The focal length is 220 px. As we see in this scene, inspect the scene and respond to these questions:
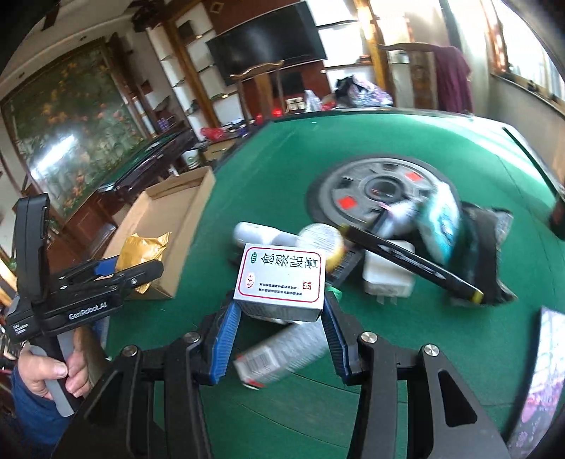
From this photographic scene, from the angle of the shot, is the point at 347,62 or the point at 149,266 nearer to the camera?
the point at 149,266

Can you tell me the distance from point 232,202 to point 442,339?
0.372 metres

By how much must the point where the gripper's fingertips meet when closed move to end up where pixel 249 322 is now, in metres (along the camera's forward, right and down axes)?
(0.083, -0.033, 0.049)

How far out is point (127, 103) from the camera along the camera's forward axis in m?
2.129

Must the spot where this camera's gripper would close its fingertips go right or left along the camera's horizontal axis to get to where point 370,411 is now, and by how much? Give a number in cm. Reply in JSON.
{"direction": "right", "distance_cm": 2.3}

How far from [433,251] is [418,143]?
0.976 feet

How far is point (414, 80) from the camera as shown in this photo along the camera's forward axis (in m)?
0.775

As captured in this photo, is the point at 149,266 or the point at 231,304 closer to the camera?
the point at 231,304

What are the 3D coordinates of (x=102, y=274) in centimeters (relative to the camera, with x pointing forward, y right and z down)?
(18.2, -19.9, 4.0)

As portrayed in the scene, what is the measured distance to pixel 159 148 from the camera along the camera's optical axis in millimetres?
1457

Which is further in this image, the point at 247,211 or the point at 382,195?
the point at 247,211

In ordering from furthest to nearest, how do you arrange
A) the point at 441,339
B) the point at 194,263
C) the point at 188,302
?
the point at 194,263 > the point at 188,302 > the point at 441,339

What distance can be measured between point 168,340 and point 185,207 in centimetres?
27.4

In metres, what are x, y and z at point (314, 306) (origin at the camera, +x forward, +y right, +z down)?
(0.098, 0.016, 0.032)

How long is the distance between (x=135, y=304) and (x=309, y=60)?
225.8cm

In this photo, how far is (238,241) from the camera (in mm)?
269

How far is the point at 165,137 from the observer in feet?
5.693

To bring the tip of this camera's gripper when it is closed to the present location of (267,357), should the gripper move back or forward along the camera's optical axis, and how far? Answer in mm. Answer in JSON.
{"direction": "forward", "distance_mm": 23}

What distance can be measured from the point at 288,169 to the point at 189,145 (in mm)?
1688

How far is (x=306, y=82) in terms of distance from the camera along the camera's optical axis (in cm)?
180.6

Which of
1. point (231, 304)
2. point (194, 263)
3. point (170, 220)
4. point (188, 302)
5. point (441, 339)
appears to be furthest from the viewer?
point (170, 220)

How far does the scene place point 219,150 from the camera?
2504 mm

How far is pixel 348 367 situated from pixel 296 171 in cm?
36.9

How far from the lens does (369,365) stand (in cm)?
6.2

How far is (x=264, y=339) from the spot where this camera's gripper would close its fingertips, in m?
0.090

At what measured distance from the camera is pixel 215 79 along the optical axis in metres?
2.119

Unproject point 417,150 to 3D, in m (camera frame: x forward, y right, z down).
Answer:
(0.330, 0.260, -0.168)
